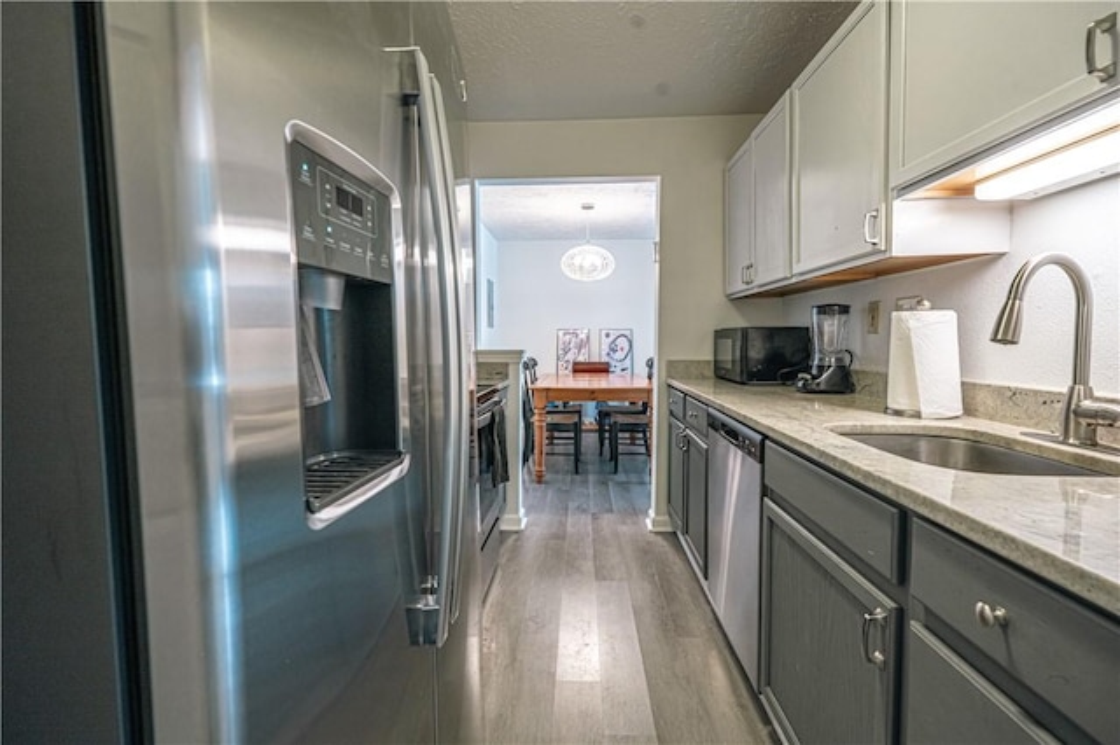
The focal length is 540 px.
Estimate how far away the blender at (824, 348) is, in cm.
237.1
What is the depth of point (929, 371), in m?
1.499
